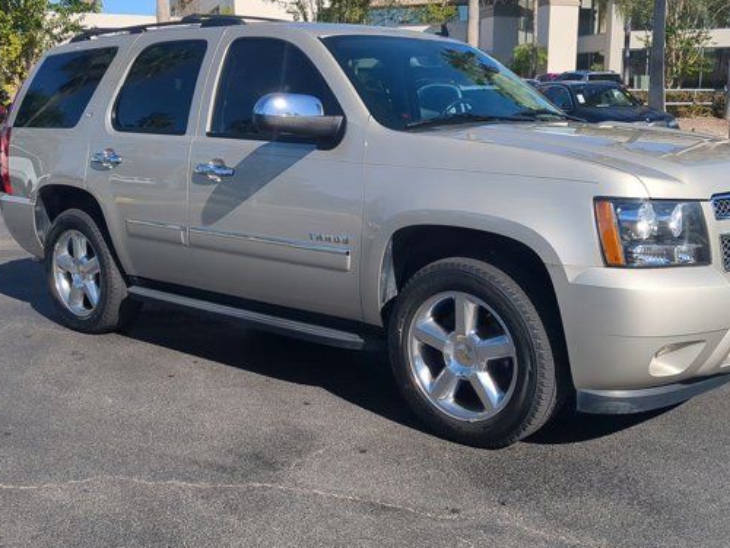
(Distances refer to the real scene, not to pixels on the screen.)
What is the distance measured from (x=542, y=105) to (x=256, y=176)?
1.77 meters

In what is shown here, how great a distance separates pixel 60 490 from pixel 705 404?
318 cm

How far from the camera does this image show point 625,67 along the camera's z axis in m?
39.9

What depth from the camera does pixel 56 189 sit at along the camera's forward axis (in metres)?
6.25

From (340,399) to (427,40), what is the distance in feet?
7.11

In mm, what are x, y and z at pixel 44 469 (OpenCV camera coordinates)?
(-1398, 854, 4050)

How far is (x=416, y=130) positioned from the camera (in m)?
4.43

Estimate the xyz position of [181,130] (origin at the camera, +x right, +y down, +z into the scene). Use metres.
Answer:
(-1.04, -0.82, 5.27)

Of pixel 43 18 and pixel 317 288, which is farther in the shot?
pixel 43 18

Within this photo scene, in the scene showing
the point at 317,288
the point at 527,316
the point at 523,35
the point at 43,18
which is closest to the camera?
the point at 527,316

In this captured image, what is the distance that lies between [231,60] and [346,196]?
1.28 metres

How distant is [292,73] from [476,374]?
1.91 metres

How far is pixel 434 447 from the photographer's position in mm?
4206

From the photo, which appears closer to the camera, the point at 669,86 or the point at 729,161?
the point at 729,161

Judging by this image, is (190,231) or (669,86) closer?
(190,231)

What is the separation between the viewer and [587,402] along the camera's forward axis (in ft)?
12.5

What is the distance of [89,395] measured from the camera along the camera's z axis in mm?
5013

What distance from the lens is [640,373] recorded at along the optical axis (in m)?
3.69

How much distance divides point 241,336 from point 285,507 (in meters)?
2.64

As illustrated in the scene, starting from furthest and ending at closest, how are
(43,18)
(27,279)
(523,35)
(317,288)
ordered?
(523,35)
(43,18)
(27,279)
(317,288)

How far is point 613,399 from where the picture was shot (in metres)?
3.76

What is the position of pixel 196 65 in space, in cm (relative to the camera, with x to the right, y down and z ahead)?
(-97, -120, 532)

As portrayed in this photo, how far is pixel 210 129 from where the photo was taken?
512 cm
